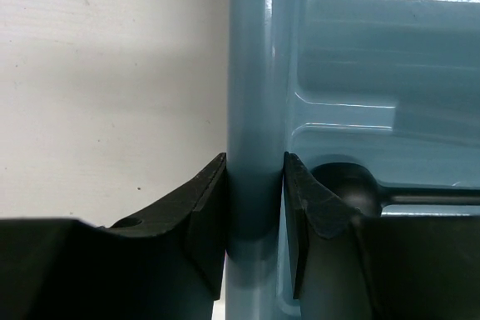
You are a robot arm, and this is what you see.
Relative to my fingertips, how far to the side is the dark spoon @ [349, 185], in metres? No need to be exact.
Right 0.05 metres.
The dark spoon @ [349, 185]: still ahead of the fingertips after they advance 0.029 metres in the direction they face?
No.
